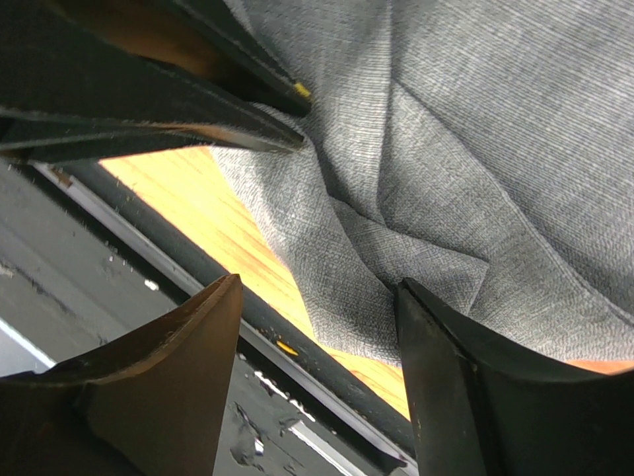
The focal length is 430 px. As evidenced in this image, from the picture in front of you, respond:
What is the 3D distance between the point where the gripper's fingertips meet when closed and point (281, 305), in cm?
5.0

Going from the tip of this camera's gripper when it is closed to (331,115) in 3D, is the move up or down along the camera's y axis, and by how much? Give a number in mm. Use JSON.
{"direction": "up", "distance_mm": 57}

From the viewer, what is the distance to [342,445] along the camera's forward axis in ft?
0.733

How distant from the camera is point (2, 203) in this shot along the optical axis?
0.226 metres

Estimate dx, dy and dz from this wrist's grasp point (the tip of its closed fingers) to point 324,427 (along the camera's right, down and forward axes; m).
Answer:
(0.005, 0.082, 0.072)

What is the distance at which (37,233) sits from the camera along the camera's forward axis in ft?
0.745

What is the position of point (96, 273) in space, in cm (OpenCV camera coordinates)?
(-11.7, 1.9, 22.6)

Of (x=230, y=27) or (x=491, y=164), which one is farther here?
(x=491, y=164)

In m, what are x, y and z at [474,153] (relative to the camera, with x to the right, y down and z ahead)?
(0.051, -0.027, 0.137)

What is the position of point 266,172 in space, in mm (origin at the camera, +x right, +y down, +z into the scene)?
(-17, -22, 142)

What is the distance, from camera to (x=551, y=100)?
123mm

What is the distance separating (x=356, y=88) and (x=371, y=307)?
0.237 feet

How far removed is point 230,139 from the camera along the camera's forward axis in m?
0.123

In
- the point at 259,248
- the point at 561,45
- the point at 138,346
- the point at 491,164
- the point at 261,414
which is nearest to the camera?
the point at 138,346

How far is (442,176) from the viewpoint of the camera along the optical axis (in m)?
0.139

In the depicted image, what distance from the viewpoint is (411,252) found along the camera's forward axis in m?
0.146

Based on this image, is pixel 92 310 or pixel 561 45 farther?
pixel 92 310

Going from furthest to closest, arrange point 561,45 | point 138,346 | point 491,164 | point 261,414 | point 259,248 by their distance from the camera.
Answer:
point 261,414 → point 259,248 → point 491,164 → point 561,45 → point 138,346

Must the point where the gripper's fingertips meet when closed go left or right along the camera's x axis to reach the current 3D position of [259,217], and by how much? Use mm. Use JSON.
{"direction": "left", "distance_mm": 19}

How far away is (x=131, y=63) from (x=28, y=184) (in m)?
0.176

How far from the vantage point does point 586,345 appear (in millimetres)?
140

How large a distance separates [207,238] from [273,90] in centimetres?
9.0

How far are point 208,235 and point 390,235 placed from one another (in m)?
0.086

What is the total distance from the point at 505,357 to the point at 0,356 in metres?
0.347

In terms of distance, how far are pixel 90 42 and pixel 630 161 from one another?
0.140 m

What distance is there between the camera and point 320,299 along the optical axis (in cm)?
14.6

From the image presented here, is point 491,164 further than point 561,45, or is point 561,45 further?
point 491,164
